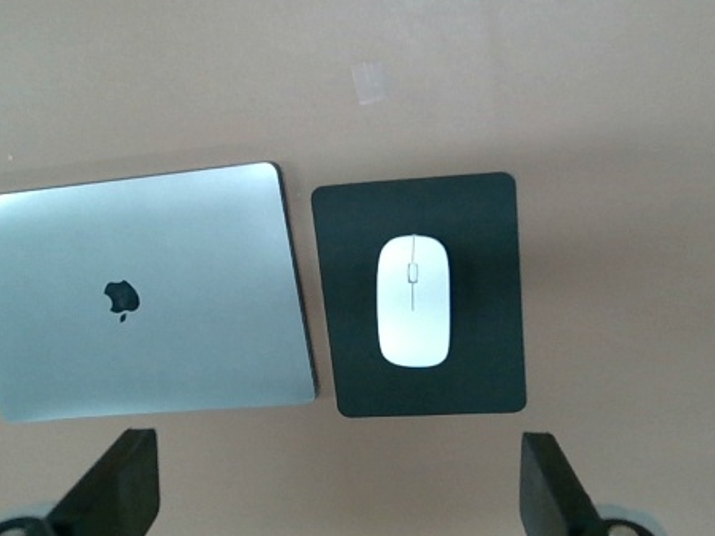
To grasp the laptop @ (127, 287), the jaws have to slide left.
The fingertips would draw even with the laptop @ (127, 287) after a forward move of three hundred fifty-six millimetres.
